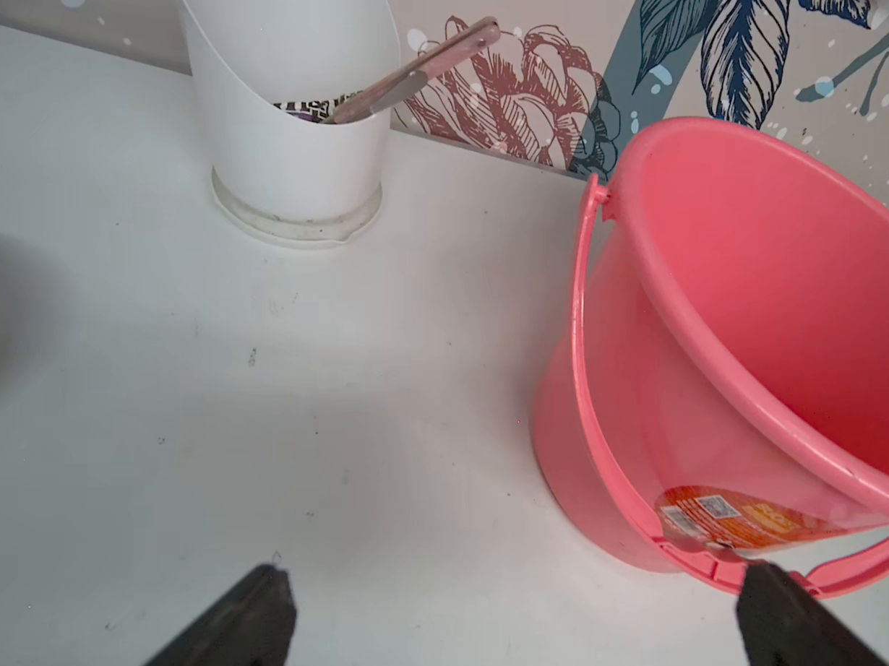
For the white cup to be kept by the crop, which half of the frame should be trimmed off, left or right?
Right.
Suppose a toy car drives from the white cup straight to the photo's left side. Does it have to cross the middle of the photo?
No.
